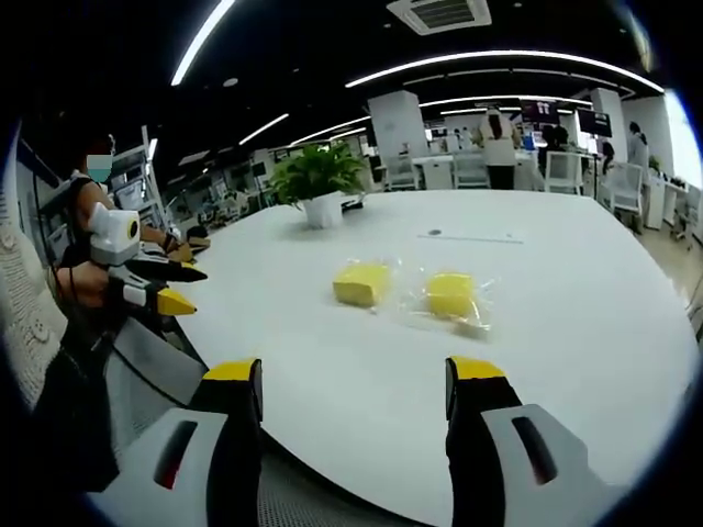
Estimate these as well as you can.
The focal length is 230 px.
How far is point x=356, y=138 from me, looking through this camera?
17.7 ft
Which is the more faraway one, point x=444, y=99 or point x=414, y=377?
point x=444, y=99
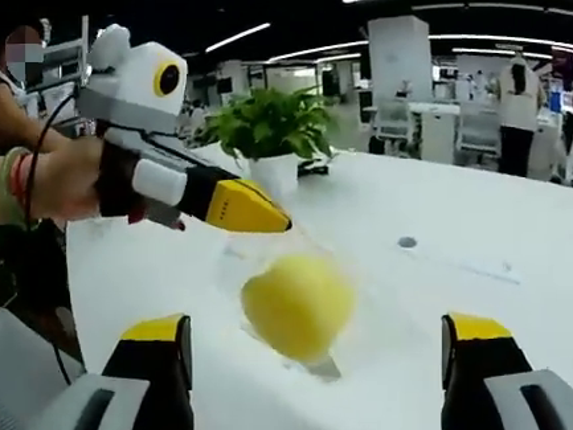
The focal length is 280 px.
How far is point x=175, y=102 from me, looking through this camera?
0.6 ft
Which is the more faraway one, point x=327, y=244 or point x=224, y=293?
point x=327, y=244
